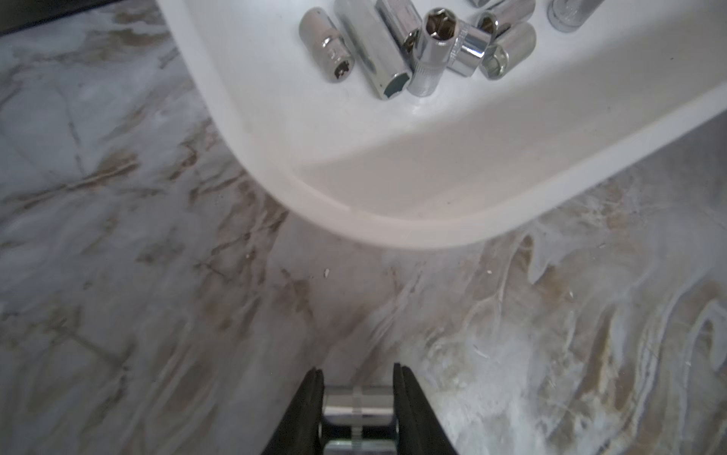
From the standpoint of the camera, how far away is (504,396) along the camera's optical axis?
0.366 feet

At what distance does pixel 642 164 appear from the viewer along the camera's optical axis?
0.13 meters

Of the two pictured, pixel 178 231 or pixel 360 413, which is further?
pixel 178 231

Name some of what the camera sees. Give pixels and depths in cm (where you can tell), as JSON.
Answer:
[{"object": "short chrome socket", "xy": [358, 402], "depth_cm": 8.6}, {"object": "marble desktop", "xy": [157, 275], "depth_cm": 11.0}, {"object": "white storage box", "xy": [393, 225]}]

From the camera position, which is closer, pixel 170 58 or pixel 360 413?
pixel 360 413

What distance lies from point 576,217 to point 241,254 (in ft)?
0.52

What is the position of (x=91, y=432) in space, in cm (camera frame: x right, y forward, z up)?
(-10.8, 10.2, -7.3)

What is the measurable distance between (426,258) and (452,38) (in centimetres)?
8.3

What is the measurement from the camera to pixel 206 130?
0.12 metres

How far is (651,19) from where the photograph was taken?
0.13m

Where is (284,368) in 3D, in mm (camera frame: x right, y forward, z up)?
(-32, 108, -52)

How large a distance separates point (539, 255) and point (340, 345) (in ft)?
0.33

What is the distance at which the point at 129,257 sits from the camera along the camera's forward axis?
111mm

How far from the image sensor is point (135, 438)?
4.03 inches

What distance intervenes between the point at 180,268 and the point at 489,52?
6.70 inches

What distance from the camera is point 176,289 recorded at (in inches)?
4.34

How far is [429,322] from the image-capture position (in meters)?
0.11

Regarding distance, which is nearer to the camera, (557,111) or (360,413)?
(360,413)
